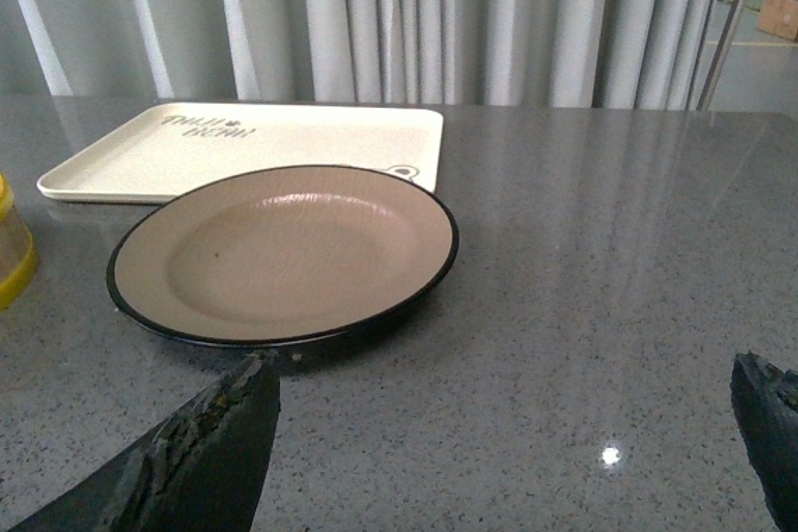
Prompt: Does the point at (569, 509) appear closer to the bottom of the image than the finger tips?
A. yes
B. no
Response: A.

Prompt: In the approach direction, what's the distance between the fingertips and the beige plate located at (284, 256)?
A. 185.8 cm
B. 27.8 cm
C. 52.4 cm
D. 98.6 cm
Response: B.

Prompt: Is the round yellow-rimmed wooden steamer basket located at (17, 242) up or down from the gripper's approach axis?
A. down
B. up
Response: A.

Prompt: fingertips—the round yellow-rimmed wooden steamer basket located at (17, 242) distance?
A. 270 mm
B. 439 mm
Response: B.

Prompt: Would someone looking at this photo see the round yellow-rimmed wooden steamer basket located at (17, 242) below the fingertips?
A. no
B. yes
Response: A.

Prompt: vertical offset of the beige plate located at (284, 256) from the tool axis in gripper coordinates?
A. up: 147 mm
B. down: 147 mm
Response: B.

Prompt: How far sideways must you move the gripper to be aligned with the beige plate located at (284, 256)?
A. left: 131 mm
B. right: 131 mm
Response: A.

